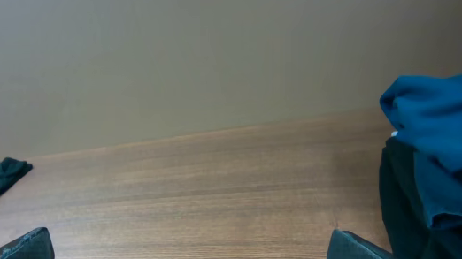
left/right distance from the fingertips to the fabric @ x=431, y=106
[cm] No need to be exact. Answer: Maybe 23 centimeters right.
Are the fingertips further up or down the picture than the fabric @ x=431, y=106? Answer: The fingertips are further down in the picture.
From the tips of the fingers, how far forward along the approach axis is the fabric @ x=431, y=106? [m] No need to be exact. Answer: 0.20 meters or so.
